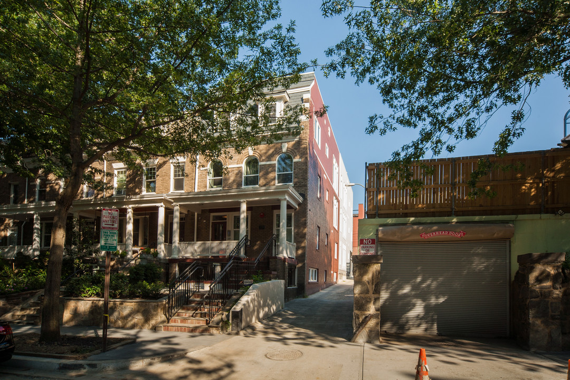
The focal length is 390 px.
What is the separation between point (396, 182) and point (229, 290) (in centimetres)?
677

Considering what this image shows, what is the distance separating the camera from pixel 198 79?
12.0m

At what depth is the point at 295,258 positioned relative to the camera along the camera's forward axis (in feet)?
64.4

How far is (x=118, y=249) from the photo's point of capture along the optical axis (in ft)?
71.2

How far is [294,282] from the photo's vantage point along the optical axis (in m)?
19.5

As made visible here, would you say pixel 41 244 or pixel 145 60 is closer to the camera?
pixel 145 60

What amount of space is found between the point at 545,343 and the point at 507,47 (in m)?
6.78

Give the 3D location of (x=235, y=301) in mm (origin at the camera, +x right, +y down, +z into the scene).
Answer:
(-1535, 3473, 12078)

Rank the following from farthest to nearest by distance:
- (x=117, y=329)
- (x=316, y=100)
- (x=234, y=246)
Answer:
(x=316, y=100), (x=234, y=246), (x=117, y=329)

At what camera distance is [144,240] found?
2286 cm

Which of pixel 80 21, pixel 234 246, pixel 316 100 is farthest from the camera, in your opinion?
pixel 316 100

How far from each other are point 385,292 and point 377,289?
1.65m

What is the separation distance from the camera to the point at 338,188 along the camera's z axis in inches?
1303

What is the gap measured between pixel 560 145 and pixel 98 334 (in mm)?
14671

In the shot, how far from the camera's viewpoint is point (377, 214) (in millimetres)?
12070

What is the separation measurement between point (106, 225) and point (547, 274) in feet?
34.0

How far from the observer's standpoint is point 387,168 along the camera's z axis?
12.2 m

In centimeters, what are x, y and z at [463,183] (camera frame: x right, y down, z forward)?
(528, -18, 1150)

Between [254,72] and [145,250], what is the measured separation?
474 inches

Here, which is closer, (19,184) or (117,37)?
(117,37)

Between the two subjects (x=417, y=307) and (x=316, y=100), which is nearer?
(x=417, y=307)

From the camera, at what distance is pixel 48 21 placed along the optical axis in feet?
36.6

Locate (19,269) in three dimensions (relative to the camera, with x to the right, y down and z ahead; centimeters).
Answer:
(-1311, 393, 1919)
